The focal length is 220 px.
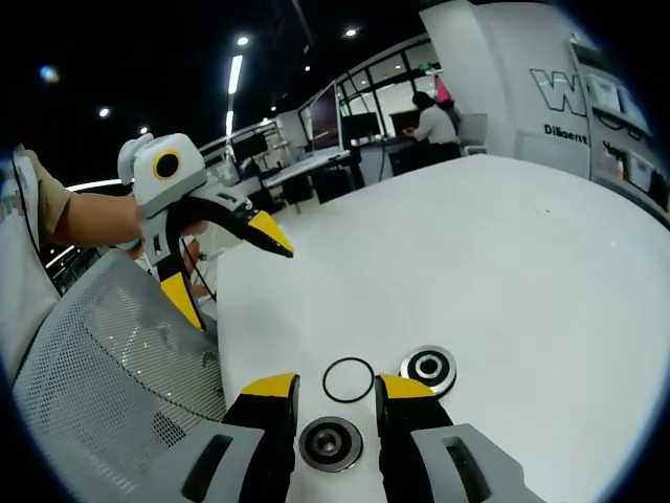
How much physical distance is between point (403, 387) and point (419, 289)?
162 mm

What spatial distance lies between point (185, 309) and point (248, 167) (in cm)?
365.4

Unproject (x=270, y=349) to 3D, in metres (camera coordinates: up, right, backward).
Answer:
(-0.089, -0.071, -0.215)

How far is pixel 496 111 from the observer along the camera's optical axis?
4.332ft

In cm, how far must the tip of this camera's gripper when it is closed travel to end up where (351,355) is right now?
6.6

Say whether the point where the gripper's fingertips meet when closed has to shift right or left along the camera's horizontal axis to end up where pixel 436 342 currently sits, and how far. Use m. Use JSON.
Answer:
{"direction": "right", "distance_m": 0.082}

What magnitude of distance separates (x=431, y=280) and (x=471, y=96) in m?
2.42

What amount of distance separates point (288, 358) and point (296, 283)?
125 millimetres

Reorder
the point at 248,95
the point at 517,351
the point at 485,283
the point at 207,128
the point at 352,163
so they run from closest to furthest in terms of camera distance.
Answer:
the point at 517,351
the point at 485,283
the point at 352,163
the point at 248,95
the point at 207,128

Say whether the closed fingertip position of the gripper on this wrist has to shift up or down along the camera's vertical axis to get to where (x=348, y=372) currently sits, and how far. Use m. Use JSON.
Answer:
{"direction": "down", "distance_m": 0.030}

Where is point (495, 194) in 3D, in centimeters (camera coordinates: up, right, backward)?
(16.3, 36.4, -40.0)

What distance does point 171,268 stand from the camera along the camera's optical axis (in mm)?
135

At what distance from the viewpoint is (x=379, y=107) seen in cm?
318.4

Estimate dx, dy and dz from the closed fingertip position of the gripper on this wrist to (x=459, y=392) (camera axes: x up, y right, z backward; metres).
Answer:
(-0.034, 0.087, -0.004)

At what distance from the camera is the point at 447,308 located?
0.656 feet

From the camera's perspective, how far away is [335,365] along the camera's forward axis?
0.18 metres

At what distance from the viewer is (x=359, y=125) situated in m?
2.25

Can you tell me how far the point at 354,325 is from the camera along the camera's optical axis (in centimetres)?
21.8

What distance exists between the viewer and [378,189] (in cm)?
59.1

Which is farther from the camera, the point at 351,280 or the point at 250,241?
the point at 351,280

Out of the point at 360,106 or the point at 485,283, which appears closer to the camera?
the point at 485,283

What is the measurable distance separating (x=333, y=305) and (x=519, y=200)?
1.488 ft

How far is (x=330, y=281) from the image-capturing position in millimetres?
290

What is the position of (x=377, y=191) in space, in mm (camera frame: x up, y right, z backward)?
(203, 108, -581)

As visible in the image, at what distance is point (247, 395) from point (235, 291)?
0.29 meters

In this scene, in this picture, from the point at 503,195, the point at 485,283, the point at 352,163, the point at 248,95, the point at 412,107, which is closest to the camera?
the point at 485,283

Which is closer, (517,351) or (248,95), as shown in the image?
(517,351)
